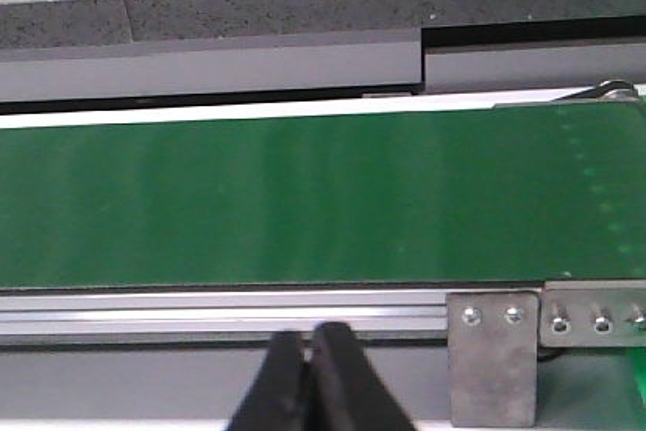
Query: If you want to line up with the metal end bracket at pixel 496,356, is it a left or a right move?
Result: right
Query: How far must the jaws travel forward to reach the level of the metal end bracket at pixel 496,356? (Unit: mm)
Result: 156 millimetres
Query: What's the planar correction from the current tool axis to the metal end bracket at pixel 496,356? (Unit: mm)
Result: 70 millimetres right, then 98 millimetres down
